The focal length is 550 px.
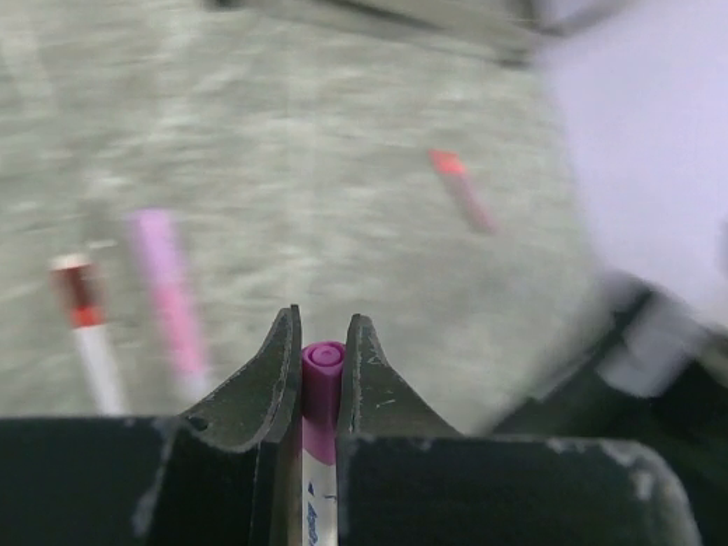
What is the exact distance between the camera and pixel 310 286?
1.350ft

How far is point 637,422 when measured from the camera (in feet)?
0.800

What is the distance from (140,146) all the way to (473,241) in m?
0.338

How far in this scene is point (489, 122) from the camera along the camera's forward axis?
605mm

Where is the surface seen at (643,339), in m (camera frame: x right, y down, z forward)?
(0.118, 0.028, 0.232)

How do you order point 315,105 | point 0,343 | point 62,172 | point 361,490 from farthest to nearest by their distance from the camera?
point 315,105
point 62,172
point 0,343
point 361,490

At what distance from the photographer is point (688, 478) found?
224 millimetres

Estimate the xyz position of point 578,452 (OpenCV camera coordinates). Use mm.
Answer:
(13, 11, 33)

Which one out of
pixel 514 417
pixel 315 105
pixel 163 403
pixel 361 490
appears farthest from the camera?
pixel 315 105

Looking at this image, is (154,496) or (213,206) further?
(213,206)

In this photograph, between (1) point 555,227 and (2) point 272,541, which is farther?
(1) point 555,227

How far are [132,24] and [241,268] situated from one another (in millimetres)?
171

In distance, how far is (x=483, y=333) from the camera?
550mm

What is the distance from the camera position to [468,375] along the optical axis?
525 millimetres

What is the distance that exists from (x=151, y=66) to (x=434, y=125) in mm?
282

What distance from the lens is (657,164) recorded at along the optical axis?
2.229 feet

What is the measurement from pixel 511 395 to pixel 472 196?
20.9cm

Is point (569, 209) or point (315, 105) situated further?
point (569, 209)

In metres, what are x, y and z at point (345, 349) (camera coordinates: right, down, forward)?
(-0.004, 0.016, 0.113)

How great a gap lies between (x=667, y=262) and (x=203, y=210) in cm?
60.5

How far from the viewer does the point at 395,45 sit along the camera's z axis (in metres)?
0.514

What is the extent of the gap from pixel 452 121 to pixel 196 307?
34.0cm

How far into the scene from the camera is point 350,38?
474 mm
